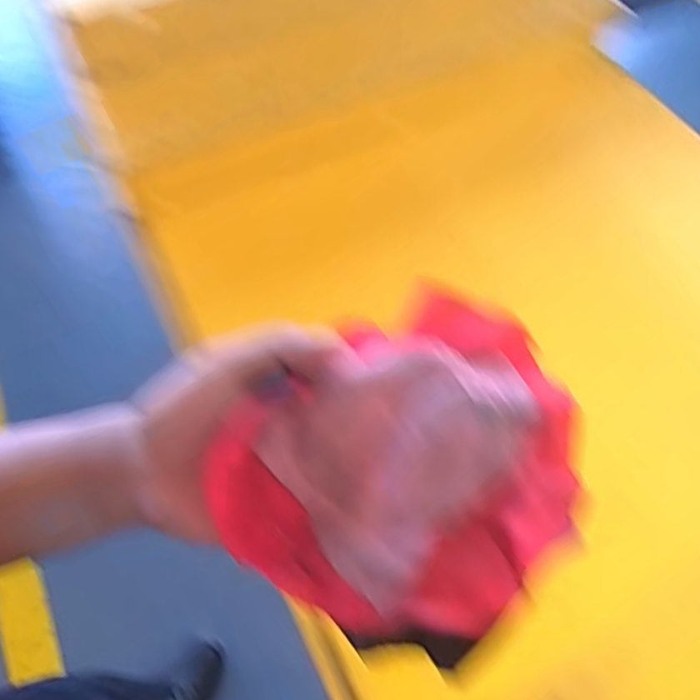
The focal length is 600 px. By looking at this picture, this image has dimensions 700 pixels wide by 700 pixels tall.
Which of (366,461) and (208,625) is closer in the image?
(366,461)

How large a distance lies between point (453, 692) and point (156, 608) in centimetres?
115.8

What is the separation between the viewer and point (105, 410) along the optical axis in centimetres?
31.3

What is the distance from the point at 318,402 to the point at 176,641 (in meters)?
1.245

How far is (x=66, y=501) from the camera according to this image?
316 millimetres

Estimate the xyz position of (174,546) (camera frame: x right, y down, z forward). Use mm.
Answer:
(-389, 435, 1329)

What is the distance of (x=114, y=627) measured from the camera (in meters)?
1.302

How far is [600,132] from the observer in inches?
21.53

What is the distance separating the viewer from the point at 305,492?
27.2cm

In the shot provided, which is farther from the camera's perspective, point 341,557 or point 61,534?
point 61,534

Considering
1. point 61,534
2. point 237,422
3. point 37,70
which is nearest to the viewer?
point 237,422

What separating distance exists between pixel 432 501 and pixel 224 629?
1.230 m

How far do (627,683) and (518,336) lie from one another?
207 millimetres

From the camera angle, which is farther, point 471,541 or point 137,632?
point 137,632

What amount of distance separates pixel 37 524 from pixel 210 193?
0.978 feet

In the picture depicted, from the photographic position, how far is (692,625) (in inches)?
13.80

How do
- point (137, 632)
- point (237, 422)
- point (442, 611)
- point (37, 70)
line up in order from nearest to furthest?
point (442, 611), point (237, 422), point (137, 632), point (37, 70)

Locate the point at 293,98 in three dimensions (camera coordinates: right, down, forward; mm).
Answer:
(-46, -204, 487)

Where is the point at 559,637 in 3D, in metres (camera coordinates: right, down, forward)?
(0.121, 0.166, 0.346)

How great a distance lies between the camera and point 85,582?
1.302m

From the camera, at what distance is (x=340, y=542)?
0.263 metres

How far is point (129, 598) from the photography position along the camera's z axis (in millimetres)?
1312
